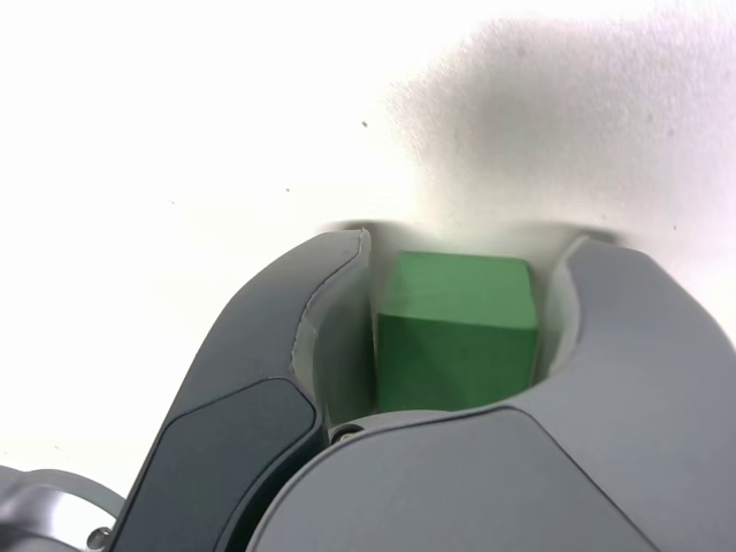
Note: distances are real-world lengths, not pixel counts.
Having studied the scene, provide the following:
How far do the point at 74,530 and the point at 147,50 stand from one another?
256 mm

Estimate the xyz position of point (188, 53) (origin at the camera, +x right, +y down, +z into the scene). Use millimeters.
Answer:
(-53, -66, 132)

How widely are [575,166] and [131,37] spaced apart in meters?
0.136

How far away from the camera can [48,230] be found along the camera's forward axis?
176 mm

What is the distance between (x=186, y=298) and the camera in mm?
177

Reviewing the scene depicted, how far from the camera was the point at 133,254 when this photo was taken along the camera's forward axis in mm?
172

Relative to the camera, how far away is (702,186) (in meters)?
0.119

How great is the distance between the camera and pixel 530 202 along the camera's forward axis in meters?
0.131

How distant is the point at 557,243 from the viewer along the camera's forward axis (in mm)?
135

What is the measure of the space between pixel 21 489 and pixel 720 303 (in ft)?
1.139

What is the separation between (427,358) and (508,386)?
0.022m

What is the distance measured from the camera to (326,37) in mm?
123

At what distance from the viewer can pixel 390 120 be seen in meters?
0.129

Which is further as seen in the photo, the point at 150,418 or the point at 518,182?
the point at 150,418

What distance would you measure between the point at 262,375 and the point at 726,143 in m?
0.126

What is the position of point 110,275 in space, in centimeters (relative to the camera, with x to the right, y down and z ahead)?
(-10.2, 0.0, 18.0)

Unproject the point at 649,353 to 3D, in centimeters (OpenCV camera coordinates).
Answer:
(4.4, 1.2, 6.8)

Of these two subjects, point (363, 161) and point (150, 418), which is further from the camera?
point (150, 418)

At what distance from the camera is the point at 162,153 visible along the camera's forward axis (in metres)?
0.150

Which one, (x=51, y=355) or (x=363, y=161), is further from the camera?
(x=51, y=355)

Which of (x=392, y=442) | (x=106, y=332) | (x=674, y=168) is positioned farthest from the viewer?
(x=106, y=332)

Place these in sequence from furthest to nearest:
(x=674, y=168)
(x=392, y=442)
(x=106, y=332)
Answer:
(x=106, y=332), (x=674, y=168), (x=392, y=442)

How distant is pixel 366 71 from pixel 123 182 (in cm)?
9.5
